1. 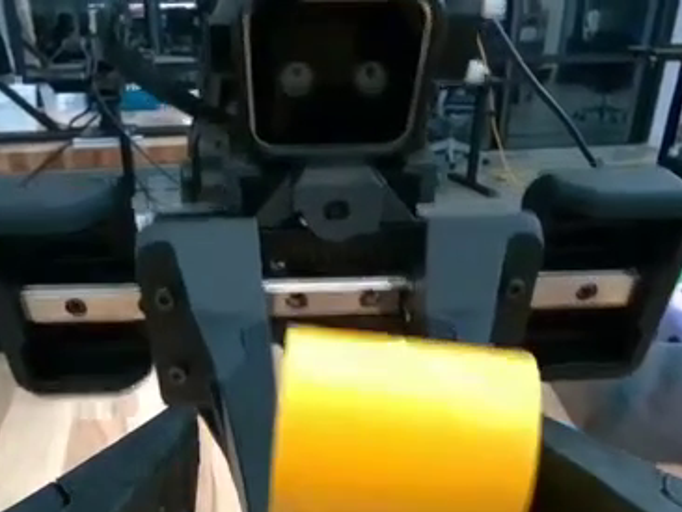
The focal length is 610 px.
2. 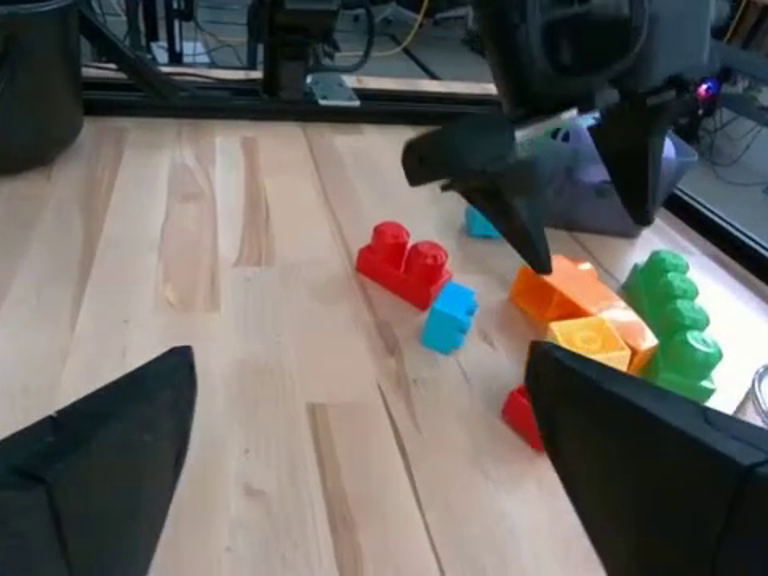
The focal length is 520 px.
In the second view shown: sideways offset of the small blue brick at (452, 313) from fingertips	67 mm to the right
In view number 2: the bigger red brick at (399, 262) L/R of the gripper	right
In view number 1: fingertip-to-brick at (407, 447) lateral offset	4 mm to the right
